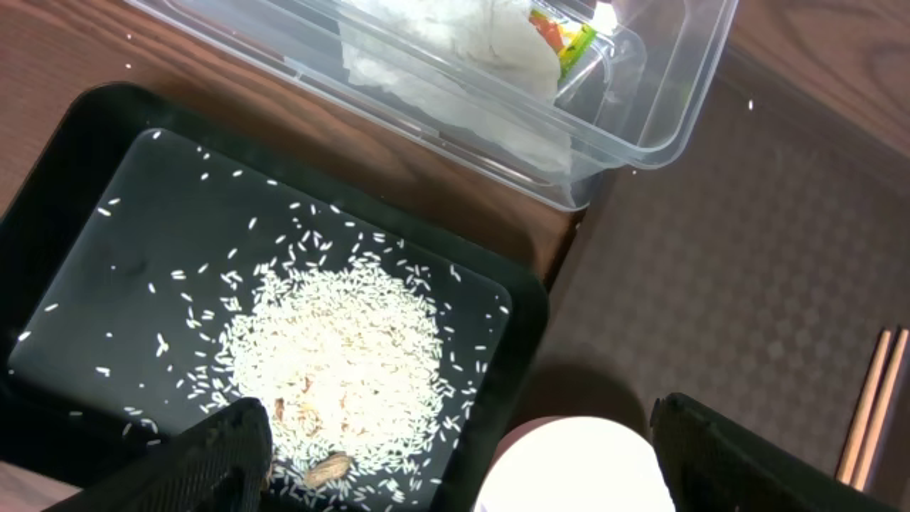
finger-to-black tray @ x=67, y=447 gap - 26.2 cm
